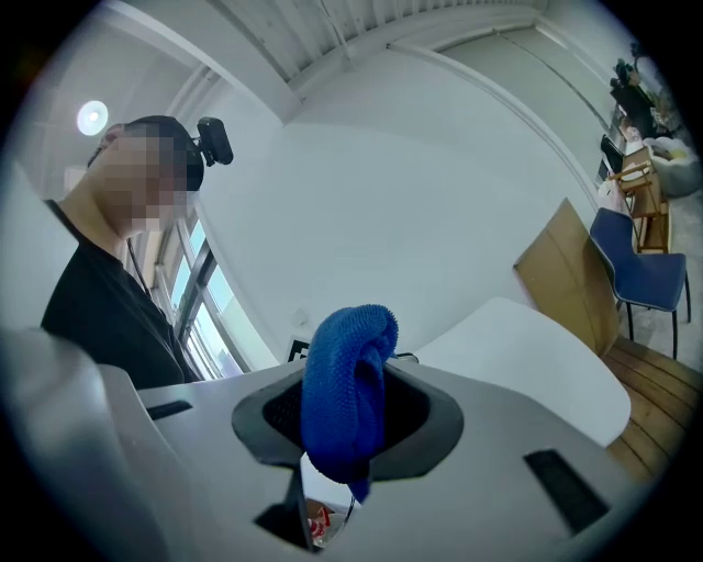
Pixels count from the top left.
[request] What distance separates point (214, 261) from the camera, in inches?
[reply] 63.9 inches
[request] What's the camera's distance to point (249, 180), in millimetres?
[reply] 1012 millimetres
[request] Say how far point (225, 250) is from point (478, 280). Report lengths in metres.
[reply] 1.687 metres
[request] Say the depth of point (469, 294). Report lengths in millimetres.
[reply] 705 millimetres
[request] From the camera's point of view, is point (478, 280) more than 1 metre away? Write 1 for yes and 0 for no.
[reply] 0
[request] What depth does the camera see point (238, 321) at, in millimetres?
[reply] 1574 millimetres
